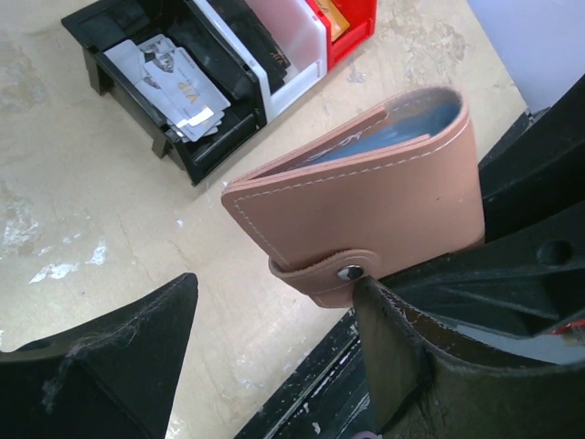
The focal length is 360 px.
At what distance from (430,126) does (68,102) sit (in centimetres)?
40.2

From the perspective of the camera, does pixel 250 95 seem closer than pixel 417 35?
Yes

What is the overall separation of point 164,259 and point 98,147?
138mm

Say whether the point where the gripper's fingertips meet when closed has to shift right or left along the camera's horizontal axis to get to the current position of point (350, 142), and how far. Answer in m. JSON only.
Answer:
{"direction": "right", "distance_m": 0.024}

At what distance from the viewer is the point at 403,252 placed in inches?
5.06

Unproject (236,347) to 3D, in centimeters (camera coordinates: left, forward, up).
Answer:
(7.0, 41.1, -14.5)

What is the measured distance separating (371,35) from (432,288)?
49.7 cm

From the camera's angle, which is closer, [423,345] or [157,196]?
[423,345]

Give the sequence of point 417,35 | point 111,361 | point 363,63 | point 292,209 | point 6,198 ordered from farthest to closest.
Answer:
point 417,35 → point 363,63 → point 6,198 → point 292,209 → point 111,361

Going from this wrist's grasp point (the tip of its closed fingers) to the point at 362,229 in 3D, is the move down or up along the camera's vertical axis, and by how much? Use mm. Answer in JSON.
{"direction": "up", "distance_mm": 23}

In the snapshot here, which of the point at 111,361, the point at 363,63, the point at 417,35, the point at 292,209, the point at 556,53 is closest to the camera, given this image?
the point at 111,361

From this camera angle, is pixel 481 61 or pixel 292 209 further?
pixel 481 61

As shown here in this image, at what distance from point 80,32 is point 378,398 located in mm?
371

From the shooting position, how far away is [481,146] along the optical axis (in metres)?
0.647

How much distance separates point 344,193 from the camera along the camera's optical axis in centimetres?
9.8

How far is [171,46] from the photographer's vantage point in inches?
16.26

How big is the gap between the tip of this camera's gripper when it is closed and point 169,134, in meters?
0.241

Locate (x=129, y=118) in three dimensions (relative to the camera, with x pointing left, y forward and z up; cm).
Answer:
(18.7, 39.4, 11.6)

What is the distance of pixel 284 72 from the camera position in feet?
1.523

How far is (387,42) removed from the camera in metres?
0.580

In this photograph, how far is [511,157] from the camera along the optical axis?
12.9 centimetres

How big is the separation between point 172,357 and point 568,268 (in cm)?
12.8

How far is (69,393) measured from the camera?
0.207 ft

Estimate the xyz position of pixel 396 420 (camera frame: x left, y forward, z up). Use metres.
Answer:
(-0.026, 0.093, -0.052)

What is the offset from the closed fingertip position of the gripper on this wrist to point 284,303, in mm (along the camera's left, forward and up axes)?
(7, 296, -75)

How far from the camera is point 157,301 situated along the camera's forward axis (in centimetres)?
10.8

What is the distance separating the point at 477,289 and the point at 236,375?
0.336 meters
